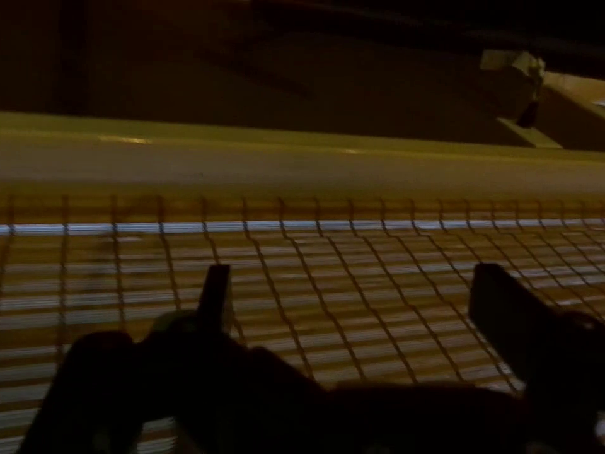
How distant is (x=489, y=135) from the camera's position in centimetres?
89.2

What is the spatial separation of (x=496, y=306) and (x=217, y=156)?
428mm

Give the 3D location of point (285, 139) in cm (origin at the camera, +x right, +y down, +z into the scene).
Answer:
(-2.2, -10.8, 57.1)

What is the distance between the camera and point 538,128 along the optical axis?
0.967m

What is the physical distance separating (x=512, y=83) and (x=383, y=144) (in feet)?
1.804

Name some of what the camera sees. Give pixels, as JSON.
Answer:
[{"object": "blinds", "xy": [326, 316]}]

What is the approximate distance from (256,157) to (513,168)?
0.400 meters

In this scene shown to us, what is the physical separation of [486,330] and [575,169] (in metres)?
0.716

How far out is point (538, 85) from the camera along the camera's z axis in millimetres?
947

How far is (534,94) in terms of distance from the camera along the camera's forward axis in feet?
3.122

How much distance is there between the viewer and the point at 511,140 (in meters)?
0.894

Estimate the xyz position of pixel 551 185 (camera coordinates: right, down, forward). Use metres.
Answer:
(0.392, -0.065, 0.766)

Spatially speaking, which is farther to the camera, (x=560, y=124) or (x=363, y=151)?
(x=560, y=124)

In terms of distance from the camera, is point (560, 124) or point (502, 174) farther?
point (560, 124)

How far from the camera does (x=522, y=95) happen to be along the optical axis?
98.4 cm

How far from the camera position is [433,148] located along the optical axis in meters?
0.657

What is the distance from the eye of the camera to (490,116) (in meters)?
0.965
